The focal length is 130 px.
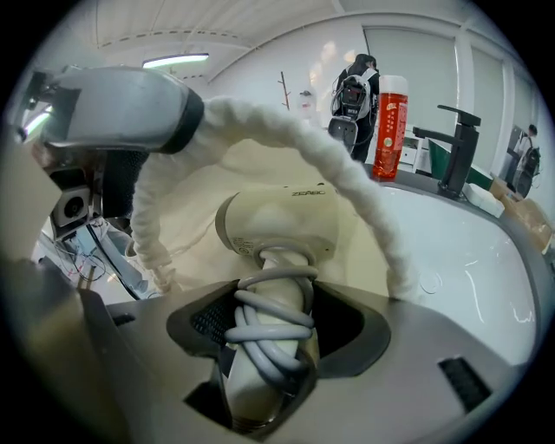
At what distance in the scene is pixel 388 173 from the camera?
0.770ft

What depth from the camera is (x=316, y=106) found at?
1.972 metres

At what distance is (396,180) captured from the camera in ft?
0.758

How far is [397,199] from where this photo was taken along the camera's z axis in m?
0.202

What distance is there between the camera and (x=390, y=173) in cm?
23.2

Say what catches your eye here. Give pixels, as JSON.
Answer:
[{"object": "cream hair dryer", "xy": [278, 224]}]
